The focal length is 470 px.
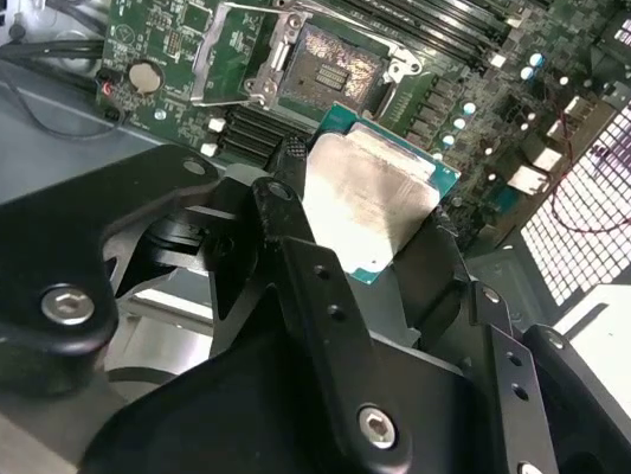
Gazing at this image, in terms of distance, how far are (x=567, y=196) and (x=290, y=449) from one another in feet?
0.950

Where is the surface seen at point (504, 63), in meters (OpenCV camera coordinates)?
(0.122, -0.112, 0.295)

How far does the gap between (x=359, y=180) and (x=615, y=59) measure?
24.0 centimetres

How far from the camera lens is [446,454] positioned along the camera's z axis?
71mm

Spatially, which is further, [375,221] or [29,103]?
[29,103]

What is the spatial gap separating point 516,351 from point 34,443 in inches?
3.24

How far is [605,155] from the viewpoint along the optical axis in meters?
0.274

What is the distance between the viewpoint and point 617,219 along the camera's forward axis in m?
0.250

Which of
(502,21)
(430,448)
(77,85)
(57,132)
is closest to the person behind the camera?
(430,448)

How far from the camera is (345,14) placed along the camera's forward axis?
28.2 centimetres

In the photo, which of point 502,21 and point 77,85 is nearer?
point 502,21

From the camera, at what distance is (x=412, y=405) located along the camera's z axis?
7.6 cm

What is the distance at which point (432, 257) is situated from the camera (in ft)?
0.437

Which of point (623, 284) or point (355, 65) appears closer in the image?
point (623, 284)

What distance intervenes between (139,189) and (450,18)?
25.5cm

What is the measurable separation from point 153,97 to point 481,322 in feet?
0.948

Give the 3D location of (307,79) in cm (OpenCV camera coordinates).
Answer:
(-0.5, -10.3, 30.6)

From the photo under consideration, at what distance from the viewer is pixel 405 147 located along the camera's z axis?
0.477 feet

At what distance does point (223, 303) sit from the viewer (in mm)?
105

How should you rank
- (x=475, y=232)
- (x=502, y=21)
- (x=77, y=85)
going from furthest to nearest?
(x=475, y=232) > (x=77, y=85) > (x=502, y=21)

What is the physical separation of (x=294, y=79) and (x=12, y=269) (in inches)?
10.51

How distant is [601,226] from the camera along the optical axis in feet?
0.851

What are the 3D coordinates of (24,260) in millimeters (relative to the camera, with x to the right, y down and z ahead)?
(-39, 3, 64)
